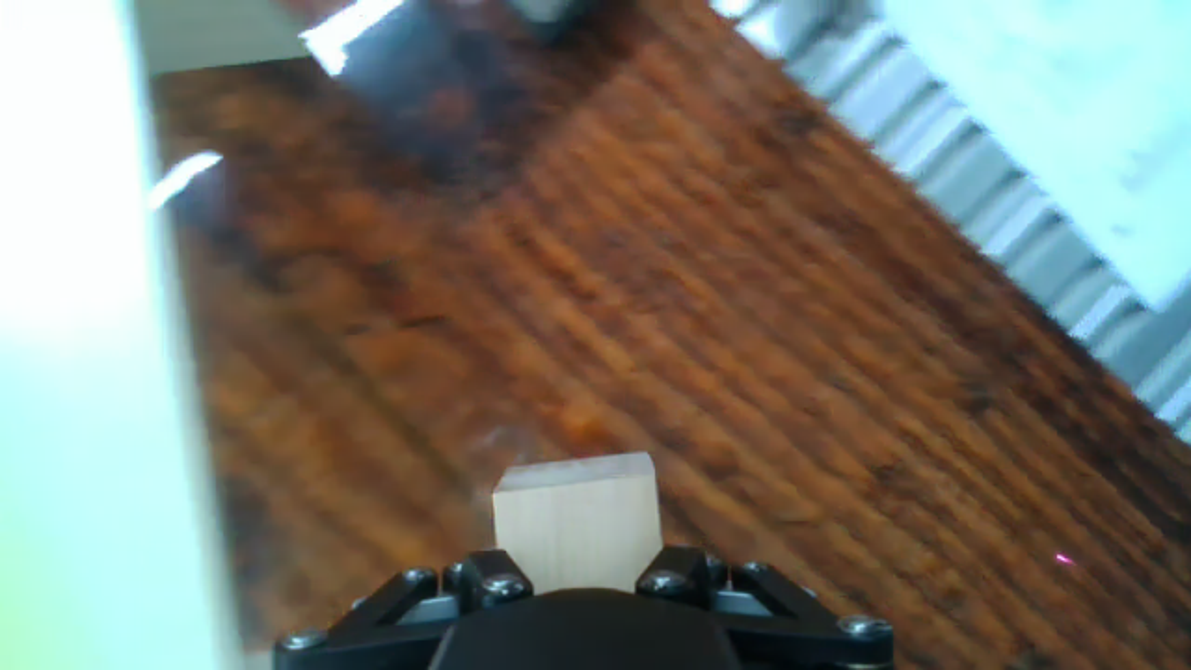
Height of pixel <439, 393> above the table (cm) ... 0.0
